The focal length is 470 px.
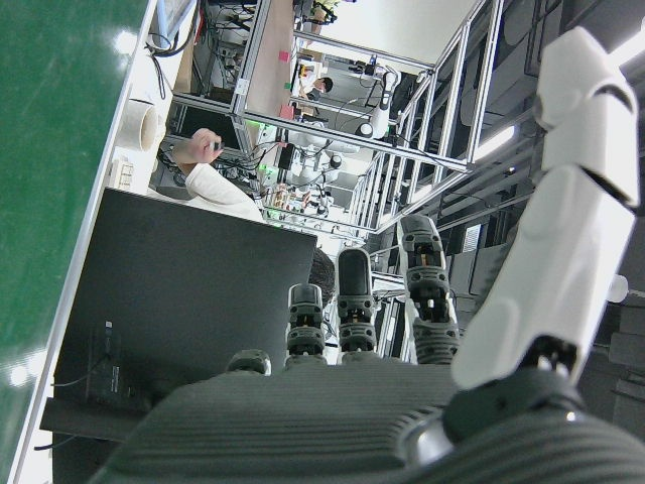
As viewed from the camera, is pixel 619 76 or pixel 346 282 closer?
pixel 619 76

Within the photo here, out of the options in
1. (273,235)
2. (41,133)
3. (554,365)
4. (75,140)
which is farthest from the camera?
(273,235)

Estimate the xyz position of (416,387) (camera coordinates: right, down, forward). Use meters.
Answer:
(0.019, 0.029, 0.095)

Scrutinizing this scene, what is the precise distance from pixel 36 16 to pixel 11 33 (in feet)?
0.050

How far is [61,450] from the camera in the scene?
0.679 meters

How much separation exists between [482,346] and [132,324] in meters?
0.609

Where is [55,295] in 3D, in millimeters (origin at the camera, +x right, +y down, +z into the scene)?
(-129, 24, 225)

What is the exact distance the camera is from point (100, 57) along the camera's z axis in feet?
0.699

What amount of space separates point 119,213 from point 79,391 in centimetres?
26.9

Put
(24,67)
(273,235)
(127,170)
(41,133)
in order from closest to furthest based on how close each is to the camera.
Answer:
(24,67) → (41,133) → (273,235) → (127,170)

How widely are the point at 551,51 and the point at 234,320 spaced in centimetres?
55.5

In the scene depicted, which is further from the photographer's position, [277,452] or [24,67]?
[24,67]

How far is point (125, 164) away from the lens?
0.932 meters

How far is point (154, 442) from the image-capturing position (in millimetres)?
78

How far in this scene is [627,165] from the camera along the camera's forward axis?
71 mm

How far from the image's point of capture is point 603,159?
0.071 metres

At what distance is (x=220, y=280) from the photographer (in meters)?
0.590

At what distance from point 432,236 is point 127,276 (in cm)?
49.5

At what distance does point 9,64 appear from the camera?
0.496 feet

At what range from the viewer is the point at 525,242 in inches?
2.96

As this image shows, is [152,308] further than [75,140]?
Yes

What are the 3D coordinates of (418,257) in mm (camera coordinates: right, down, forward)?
(40, 5, 196)

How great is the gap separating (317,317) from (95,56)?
6.10 inches
